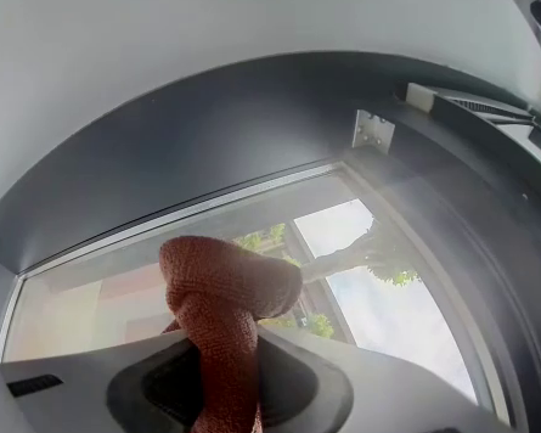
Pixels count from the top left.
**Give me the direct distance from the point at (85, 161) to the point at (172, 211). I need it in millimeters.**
105 millimeters

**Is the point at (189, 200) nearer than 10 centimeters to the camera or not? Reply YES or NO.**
NO

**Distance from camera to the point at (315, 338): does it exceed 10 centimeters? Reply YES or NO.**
NO

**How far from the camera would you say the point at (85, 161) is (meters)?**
0.120 meters

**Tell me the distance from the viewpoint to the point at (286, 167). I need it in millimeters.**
200 millimeters

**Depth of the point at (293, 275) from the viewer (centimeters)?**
8.9 centimeters

